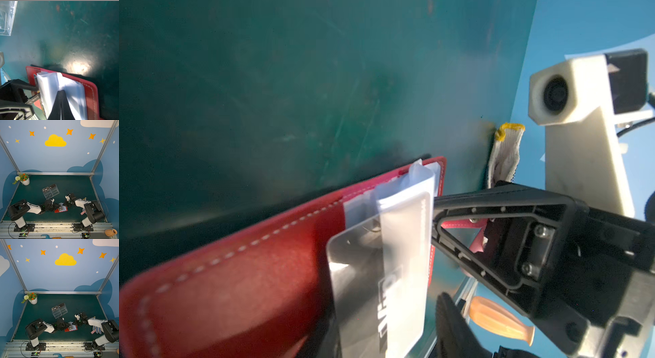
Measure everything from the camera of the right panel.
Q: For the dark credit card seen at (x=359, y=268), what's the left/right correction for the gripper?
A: The left/right gap between the gripper fingers and the dark credit card seen at (x=359, y=268) measures 0.5 in to the left.
